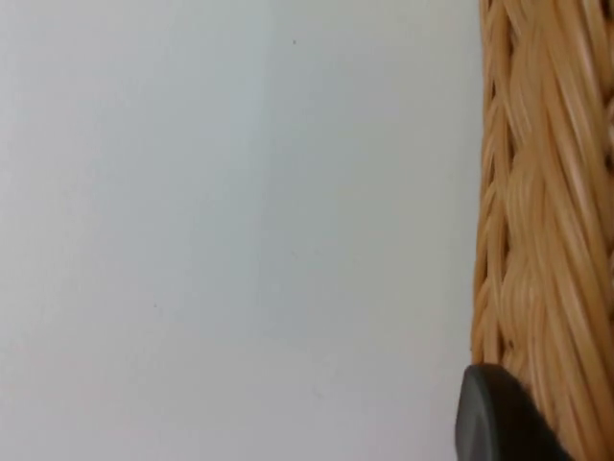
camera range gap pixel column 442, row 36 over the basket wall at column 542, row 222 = 0.075 m
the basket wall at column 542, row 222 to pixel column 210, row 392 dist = 0.097 m
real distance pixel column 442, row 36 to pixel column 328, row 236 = 0.075 m
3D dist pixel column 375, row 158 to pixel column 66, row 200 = 0.088 m
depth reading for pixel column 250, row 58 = 0.172 m
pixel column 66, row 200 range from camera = 0.157 m
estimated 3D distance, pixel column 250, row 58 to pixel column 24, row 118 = 0.064 m
